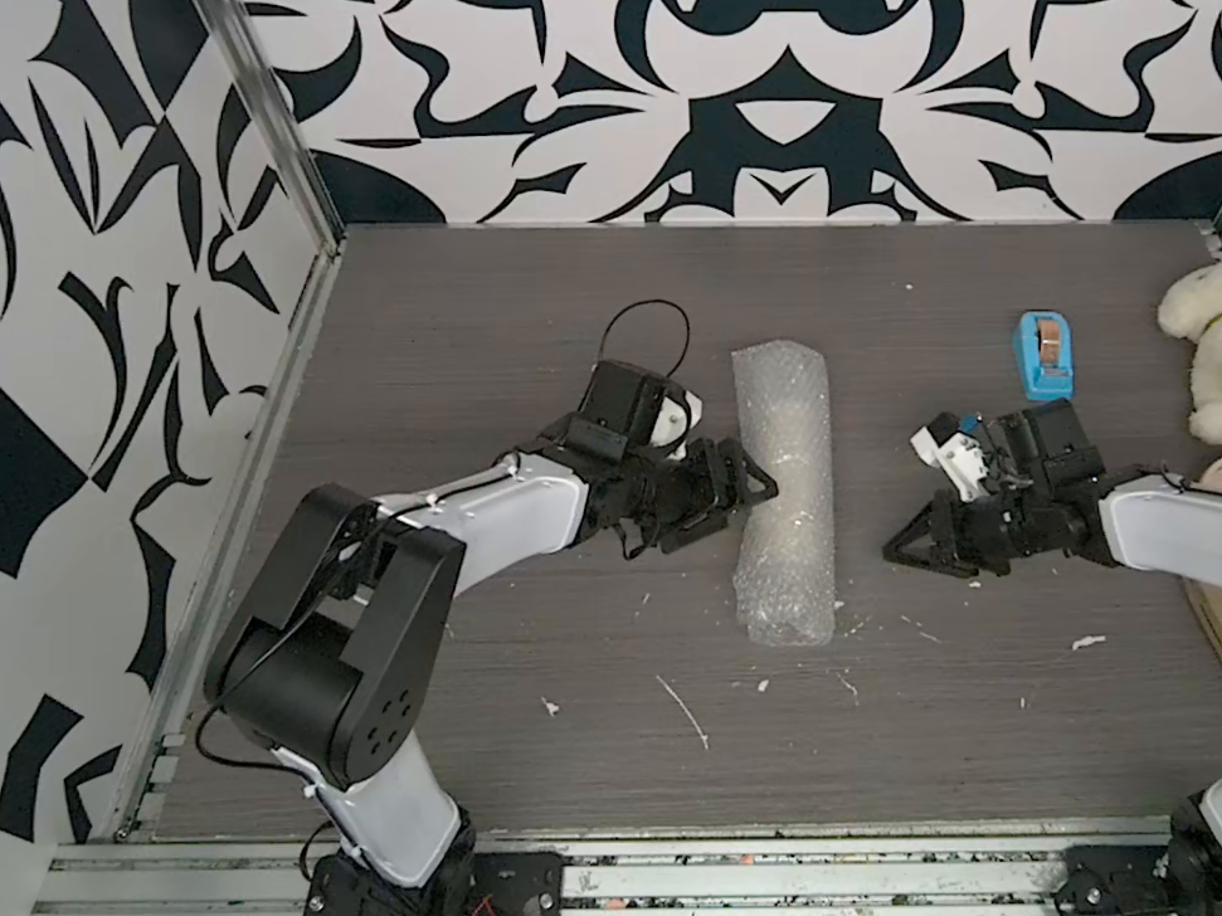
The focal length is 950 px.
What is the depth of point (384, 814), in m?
0.560
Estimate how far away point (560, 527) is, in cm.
65.8
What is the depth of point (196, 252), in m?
0.995
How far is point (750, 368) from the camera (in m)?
1.006
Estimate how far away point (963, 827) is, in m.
0.807
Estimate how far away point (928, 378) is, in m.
1.065
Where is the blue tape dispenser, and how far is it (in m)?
(1048, 366), 1.058 m
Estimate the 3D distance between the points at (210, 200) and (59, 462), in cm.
32.5
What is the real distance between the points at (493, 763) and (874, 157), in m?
0.794
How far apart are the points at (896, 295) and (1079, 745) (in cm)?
53.7
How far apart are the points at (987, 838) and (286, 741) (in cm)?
58.6
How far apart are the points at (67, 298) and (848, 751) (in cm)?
77.2
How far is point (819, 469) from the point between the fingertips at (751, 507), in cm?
7.8
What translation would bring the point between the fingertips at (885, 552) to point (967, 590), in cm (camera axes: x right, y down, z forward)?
8.3, 4.2, 2.1
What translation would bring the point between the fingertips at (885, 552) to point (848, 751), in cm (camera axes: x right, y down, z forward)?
-4.2, 15.8, -6.8
